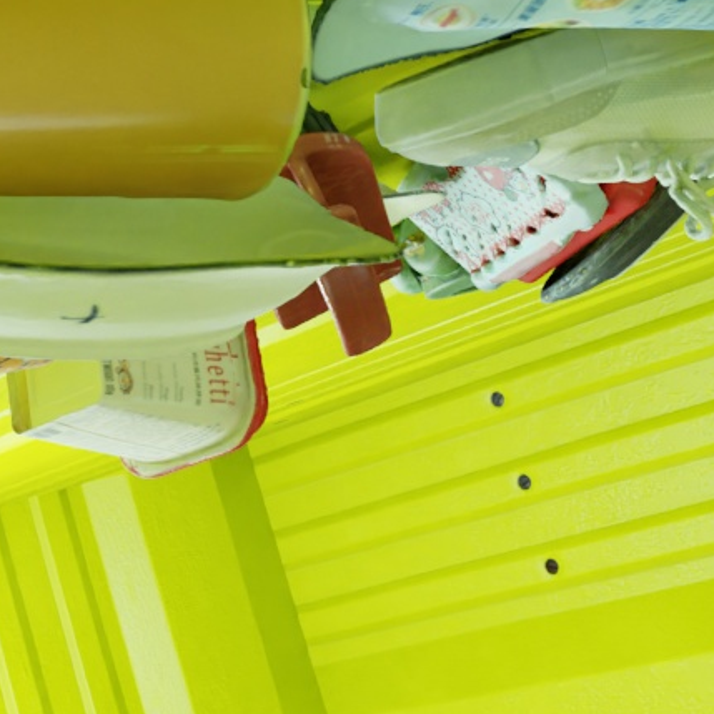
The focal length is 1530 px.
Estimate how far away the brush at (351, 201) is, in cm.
64.1
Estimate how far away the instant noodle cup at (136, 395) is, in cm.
87.7
